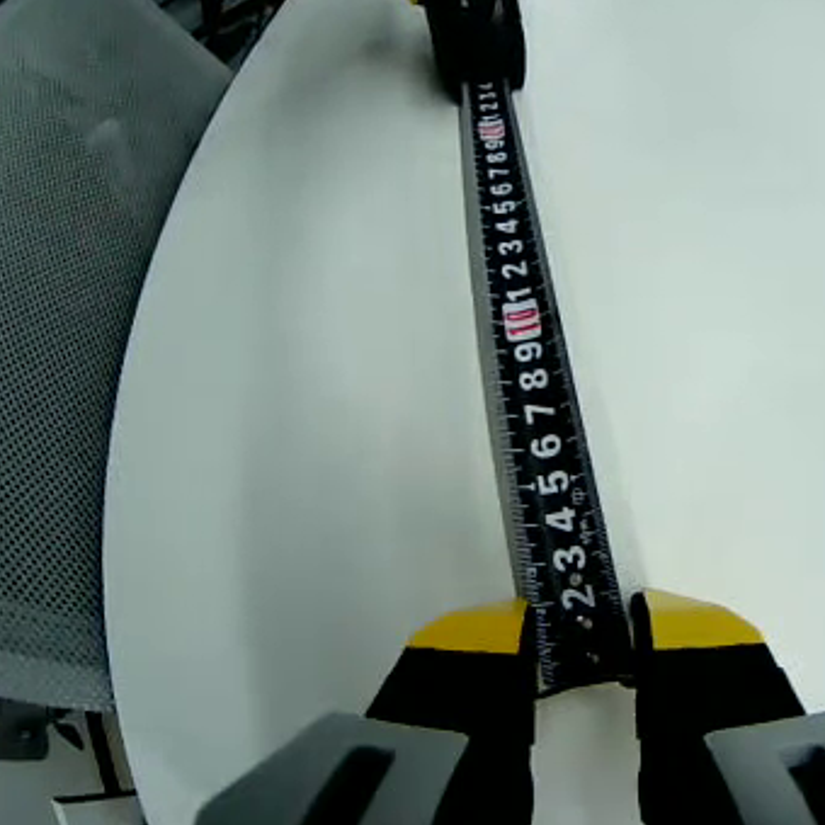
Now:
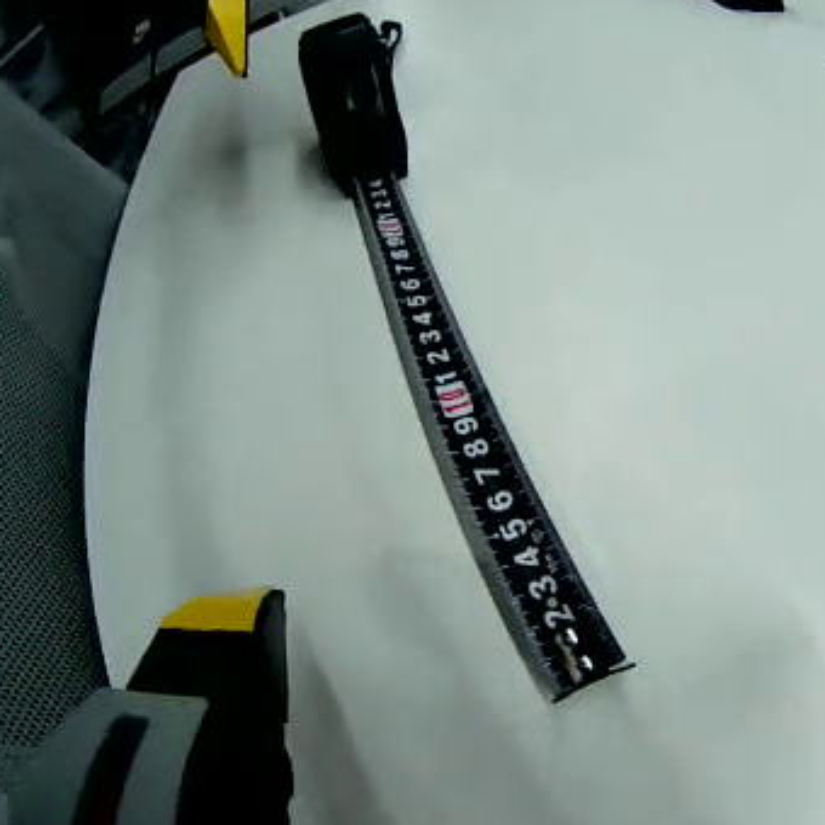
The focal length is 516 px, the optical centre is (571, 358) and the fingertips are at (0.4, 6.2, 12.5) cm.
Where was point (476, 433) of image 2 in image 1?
[538, 361]
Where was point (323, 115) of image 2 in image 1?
[436, 13]
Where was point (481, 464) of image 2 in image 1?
[535, 400]
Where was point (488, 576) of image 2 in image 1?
[510, 530]
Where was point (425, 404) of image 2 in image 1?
[486, 321]
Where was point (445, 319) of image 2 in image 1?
[530, 228]
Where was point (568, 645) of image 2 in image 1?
[580, 633]
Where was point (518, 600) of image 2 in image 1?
[535, 568]
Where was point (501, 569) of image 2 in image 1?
[525, 527]
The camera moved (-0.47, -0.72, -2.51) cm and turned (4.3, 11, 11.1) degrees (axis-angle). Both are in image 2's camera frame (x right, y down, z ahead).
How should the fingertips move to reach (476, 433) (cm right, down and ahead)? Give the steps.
Match in image 1: (538, 361)
Lens distortion: small
Corrected for the turn = (538, 361) rotated by (-4.3, -11, -11.1) degrees = (441, 417)
Parallax in x = 441 - 476 = -35 px
Pixels from centre = 441 - 571 = -130 px
Depth = (focal length × move right - pixels from centre × move ahead) / parallax = (516 × (-0.47) - (-130) × (-2.51)) / (-35) = (-242.52 - 326.3) / (-35) = -568.82 / (-35) = 16.3 cm
Right of the camera = (x - centre x) × depth / focal length = (476 - 571) × 16.3 / 516 = -3.0 cm
Down from the camera = (y - centre y) × depth / focal length = (433 - 358) × 16.3 / 516 = 2.4 cm
From the fingertips = (right, down, depth) - fingertips = (-3.0, 2.4, 16.3) - (0.4, 6.2, 12.5) = (-3.4, -3.8, 3.8) cm
Between the fingers? no
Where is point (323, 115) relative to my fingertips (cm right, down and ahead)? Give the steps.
Match in image 1: (436, 13)
Lens distortion: too large to triangulate
Depth ≈ 21.6 cm
Right of the camera ≈ -12.4 cm
Down from the camera ≈ -12.2 cm
From the fingertips = (right, down, depth) - fingertips = (-12.4, -12.2, 21.6) - (0.4, 6.2, 12.5) = (-12.8, -18.4, 9.1) cm
Between the fingers? no
